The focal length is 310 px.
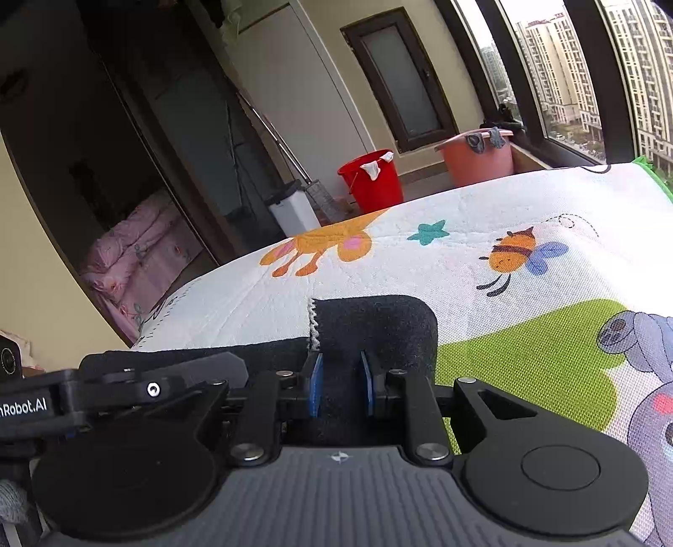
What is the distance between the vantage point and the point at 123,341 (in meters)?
0.79

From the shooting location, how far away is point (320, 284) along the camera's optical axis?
29.3 centimetres

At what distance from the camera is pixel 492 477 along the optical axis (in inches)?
1.80

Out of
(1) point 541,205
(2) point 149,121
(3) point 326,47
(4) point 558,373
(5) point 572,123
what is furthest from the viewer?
(3) point 326,47

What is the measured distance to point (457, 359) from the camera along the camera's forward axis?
161 millimetres

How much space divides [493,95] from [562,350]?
2.03m

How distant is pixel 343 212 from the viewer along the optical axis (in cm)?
200.5

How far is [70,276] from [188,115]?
1.55 m

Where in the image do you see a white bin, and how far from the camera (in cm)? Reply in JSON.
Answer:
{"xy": [295, 211], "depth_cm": 167.9}

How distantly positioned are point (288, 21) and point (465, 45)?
1.15m

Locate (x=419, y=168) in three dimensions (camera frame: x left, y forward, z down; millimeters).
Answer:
(-542, 1984, -794)

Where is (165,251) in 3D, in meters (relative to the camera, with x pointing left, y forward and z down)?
(1.102, 1.765, -0.218)

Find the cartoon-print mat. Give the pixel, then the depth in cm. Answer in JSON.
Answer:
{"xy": [526, 211], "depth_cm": 23.6}

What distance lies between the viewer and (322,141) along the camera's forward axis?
77.72 inches

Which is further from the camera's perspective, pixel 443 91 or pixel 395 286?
pixel 443 91

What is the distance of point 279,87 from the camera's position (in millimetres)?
1786

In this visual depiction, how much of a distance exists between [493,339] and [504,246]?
91 mm

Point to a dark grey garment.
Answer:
(379, 324)

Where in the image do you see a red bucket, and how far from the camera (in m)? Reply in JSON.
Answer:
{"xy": [372, 179], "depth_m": 1.639}

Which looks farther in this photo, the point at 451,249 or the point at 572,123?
the point at 572,123

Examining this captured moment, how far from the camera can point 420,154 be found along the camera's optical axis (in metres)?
1.94

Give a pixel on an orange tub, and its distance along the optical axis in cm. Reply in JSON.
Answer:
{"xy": [480, 160], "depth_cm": 124.1}
